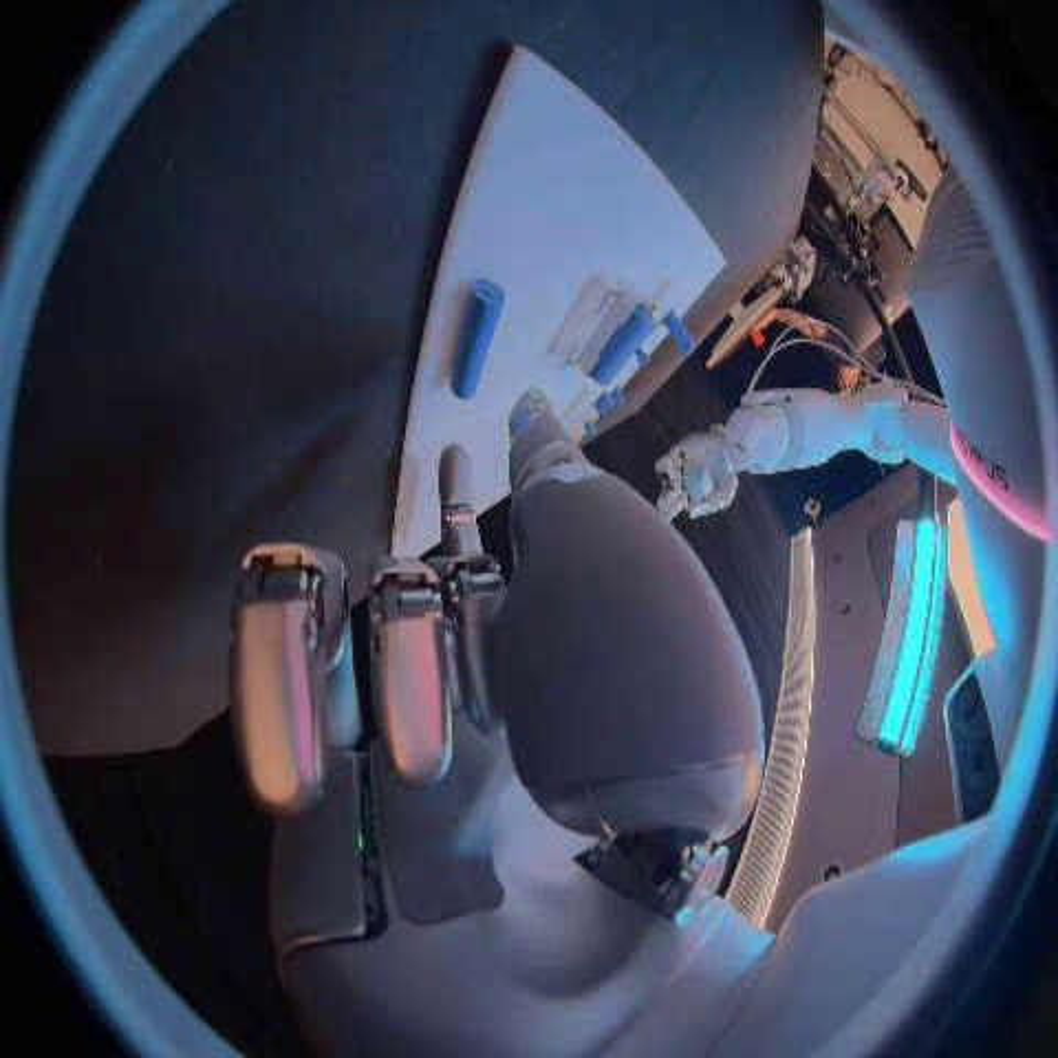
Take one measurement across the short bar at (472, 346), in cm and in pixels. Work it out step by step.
True span ≈ 4.9 cm
Endpoints: (460, 397), (489, 280)
Span in pixels = √((489 − 460)² + (397 − 280)²) = 121 px
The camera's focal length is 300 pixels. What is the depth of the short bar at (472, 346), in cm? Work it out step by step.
Depth = focal length × true span ÷ span in pixels = 300 × 4.9 ÷ 121 = 12.1 cm
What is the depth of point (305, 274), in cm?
6.3
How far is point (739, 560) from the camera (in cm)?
143.5
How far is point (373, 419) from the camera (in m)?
0.137
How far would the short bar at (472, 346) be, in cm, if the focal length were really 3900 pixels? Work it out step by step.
Depth = focal length × true span ÷ span in pixels = 3900 × 4.9 ÷ 121 = 157.9 cm
